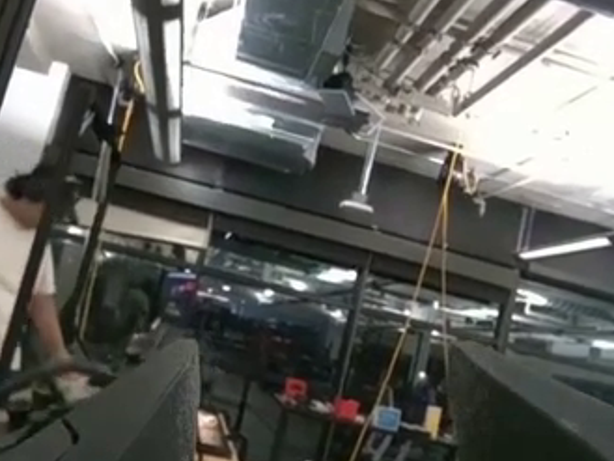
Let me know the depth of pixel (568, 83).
About 3616 millimetres
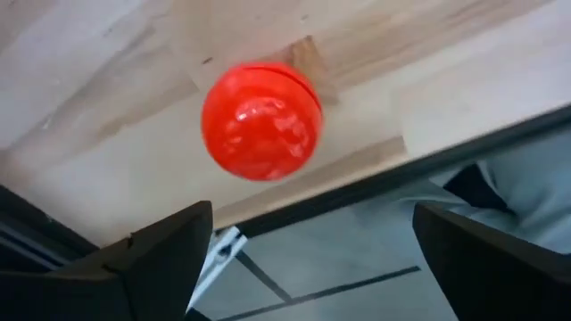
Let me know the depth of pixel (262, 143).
About 124 millimetres
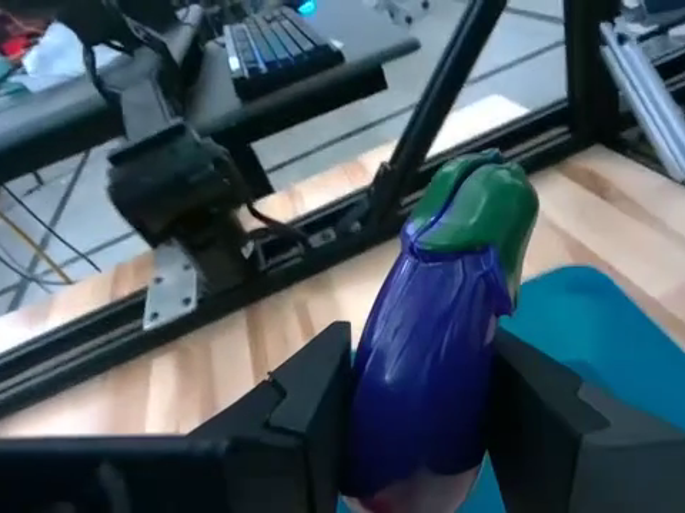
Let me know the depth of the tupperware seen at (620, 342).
About 231 millimetres
